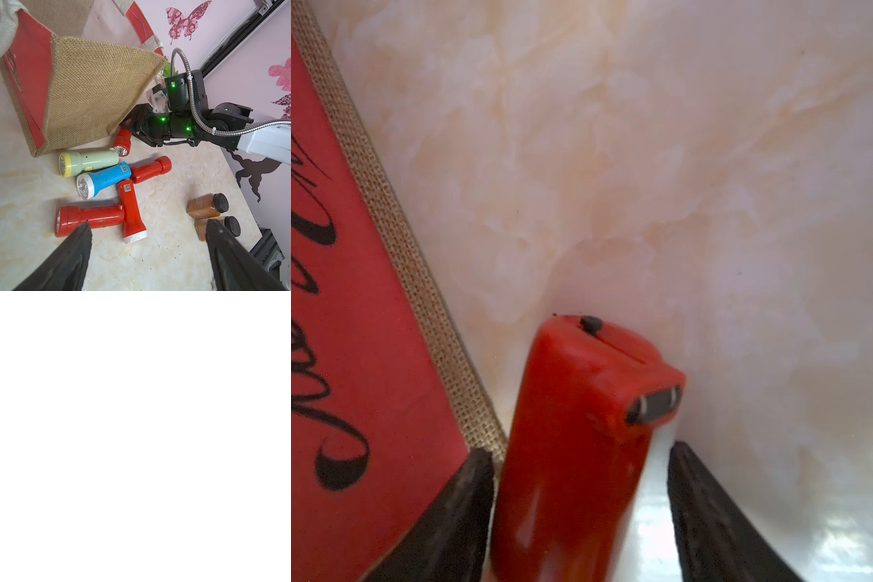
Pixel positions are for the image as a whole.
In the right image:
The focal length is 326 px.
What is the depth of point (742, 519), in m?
0.07
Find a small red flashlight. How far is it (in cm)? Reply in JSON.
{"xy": [579, 429], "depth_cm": 7.3}
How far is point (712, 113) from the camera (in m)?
0.09
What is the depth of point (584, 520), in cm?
7.4
